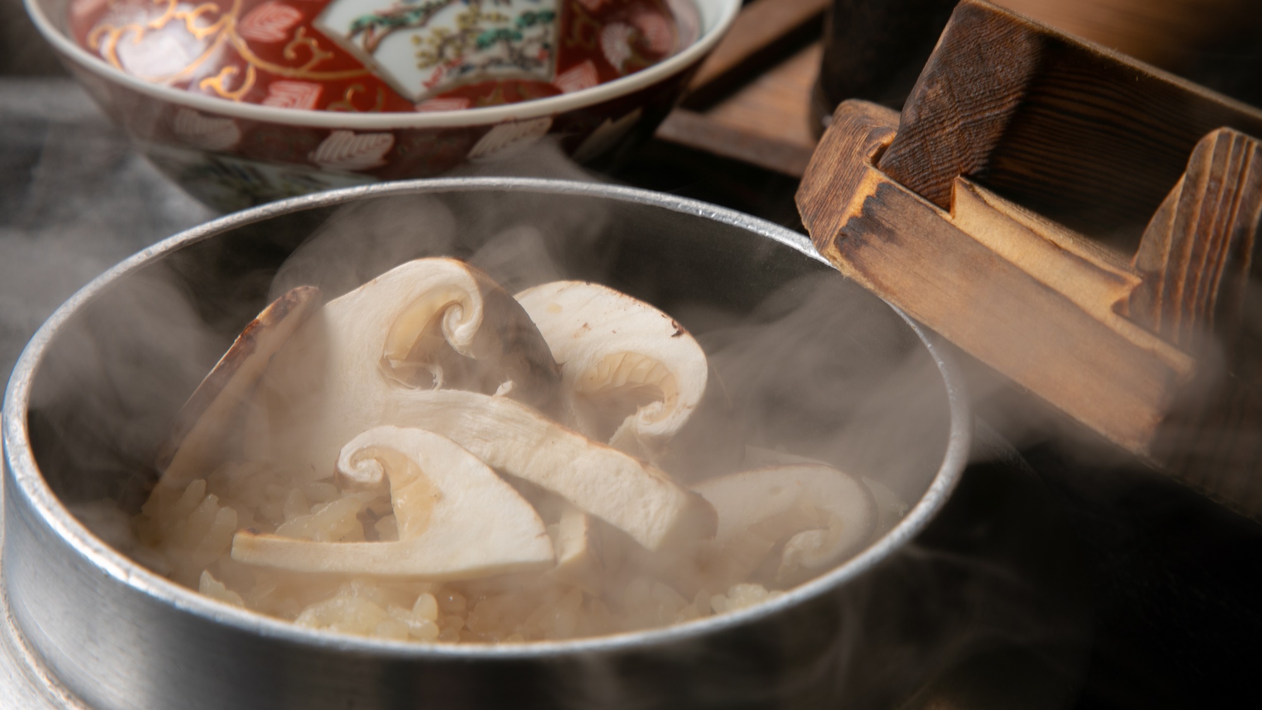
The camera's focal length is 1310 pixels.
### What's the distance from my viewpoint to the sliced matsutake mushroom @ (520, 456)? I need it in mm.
198

